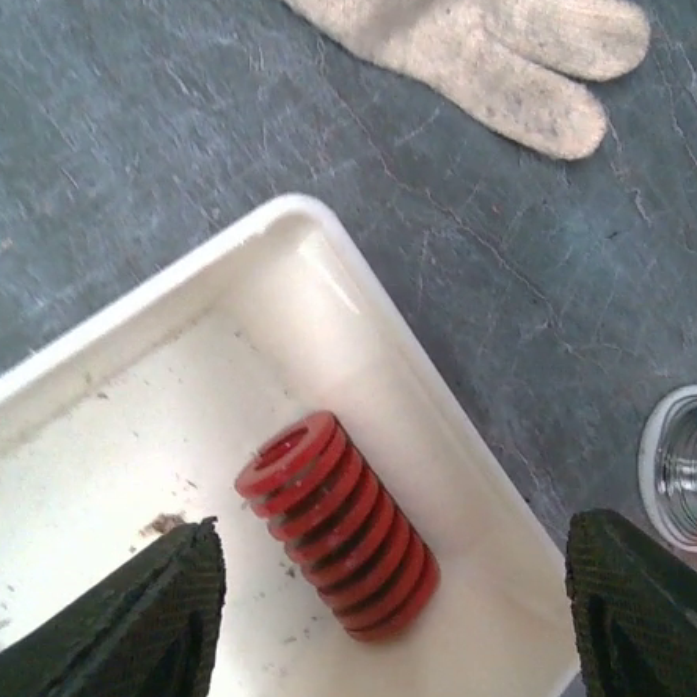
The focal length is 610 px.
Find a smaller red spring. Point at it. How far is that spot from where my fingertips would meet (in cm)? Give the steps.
Where the fingertips would meet: at (379, 548), depth ~ 9.6 cm
Smaller red spring: at (310, 482), depth ~ 13.8 cm
Ahead = object depth - fingertip depth = 13.8 - 9.6 = 4.2 cm
Right of the fingertips ~ -1.5 cm
Down from the fingertips ~ 0.0 cm
Distance = sqrt(ahead**2 + right**2 + down**2) = sqrt(4.2**2 + (-1.5)**2 + 0.0**2) = 4.5 cm
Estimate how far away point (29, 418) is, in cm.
14.1
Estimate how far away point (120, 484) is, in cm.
14.9
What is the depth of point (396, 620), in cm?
14.4
